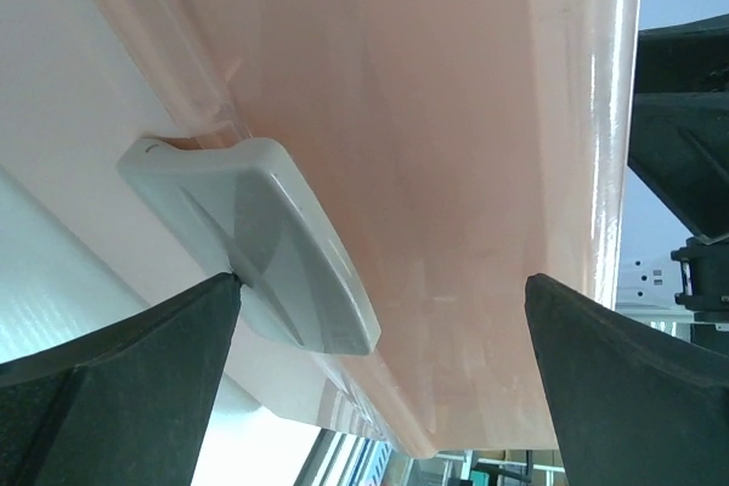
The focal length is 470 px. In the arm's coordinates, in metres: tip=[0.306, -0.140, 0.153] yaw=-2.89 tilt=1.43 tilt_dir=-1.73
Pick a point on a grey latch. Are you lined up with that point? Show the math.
Grey latch: at (263, 246)
Where the gripper would land if lowered straight down: (64, 294)
Error right in the image: about -0.029 m, after correcting for the viewing angle (in raw pixels, the point is right of the landing spot)
Error up in the image: about 0.006 m
Image right, in the arm's axes = (cos(yaw), sin(yaw)) = (cos(-2.89), sin(-2.89)) = (-0.969, -0.249)
Image up, in the arm's axes = (-sin(yaw), cos(yaw)) = (0.249, -0.969)
Move = error right * image right + error up * image up = -0.029 * (-0.969, -0.249) + 0.006 * (0.249, -0.969) = (0.030, 0.001) m
Goal = tip + move = (0.306, -0.140) + (0.030, 0.001) = (0.336, -0.139) m
Distance to move = sqrt(0.030^2 + 0.001^2) = 0.030 m
Lined up (within 0.02 m)? 0.030 >= 0.02, so no
